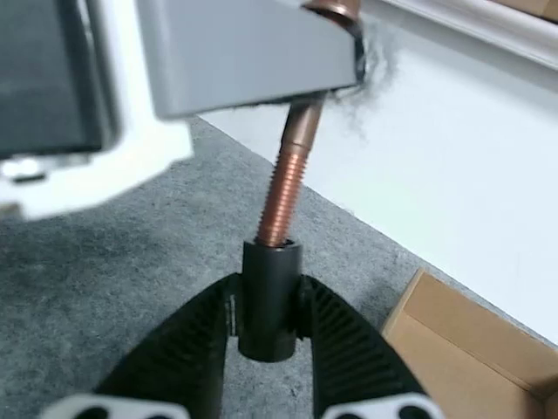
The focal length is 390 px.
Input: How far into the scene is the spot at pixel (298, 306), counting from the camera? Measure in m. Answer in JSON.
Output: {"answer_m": 0.119}
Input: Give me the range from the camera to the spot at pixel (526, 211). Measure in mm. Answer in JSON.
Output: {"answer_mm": 451}
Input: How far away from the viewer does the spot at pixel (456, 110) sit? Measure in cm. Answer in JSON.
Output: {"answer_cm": 45.9}
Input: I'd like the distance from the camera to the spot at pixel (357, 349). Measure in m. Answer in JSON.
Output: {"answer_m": 0.090}
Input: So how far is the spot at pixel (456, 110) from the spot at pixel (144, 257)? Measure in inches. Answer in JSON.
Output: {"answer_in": 14.7}
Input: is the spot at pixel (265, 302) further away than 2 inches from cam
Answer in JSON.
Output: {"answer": true}
